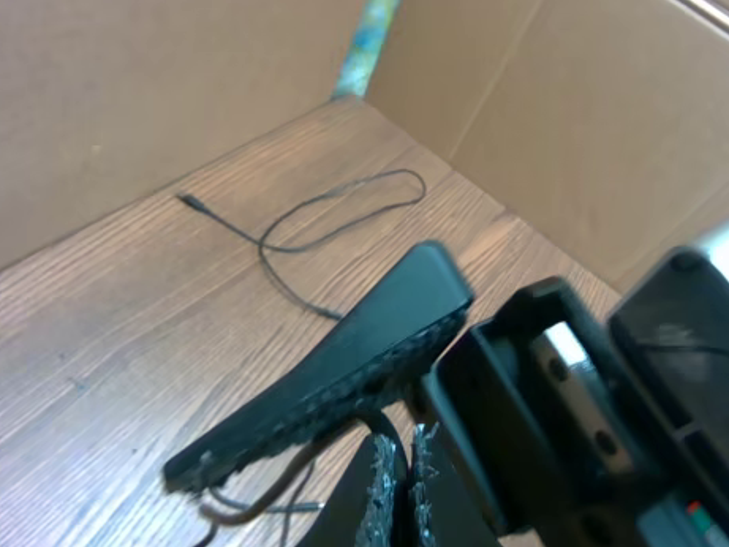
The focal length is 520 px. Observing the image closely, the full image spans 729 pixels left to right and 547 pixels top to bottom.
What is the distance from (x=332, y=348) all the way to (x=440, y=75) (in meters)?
0.875

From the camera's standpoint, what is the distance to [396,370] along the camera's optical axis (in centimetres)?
12.9

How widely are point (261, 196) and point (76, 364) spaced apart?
13.30 inches

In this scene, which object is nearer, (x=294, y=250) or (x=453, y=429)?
(x=453, y=429)

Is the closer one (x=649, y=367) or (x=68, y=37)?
(x=649, y=367)

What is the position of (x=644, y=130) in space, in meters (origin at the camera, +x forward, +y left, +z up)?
(0.750, -0.427, 0.219)

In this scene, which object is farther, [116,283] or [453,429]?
[116,283]

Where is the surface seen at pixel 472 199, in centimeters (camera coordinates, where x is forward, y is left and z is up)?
(94.1, -20.0, 13.6)

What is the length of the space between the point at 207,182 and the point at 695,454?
746mm

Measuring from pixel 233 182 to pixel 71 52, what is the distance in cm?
30.5

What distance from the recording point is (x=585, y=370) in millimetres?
120

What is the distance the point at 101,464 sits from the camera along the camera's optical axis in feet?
1.666

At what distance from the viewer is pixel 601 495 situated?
0.370 feet

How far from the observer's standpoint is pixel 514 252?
0.893 metres

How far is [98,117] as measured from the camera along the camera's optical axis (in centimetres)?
56.0

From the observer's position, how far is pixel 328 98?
96.4cm

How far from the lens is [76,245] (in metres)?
0.636
